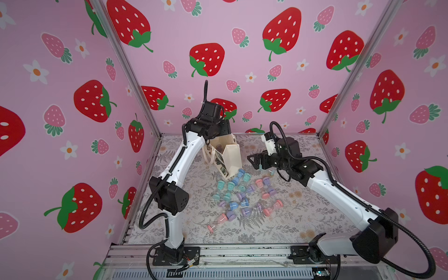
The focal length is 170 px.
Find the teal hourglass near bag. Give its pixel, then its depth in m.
(230, 187), 0.938 m
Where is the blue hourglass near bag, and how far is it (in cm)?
(241, 172), 101.0 cm
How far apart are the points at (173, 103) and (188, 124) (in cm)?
58.7
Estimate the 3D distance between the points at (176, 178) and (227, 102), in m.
0.710
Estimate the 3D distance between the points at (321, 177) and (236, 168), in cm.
56.0
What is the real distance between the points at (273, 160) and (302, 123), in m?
0.681
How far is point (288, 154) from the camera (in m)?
0.571
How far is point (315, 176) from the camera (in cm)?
52.6
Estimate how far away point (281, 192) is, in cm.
94.9
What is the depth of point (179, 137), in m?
1.221
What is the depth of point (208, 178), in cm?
100.9
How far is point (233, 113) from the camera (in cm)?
114.3
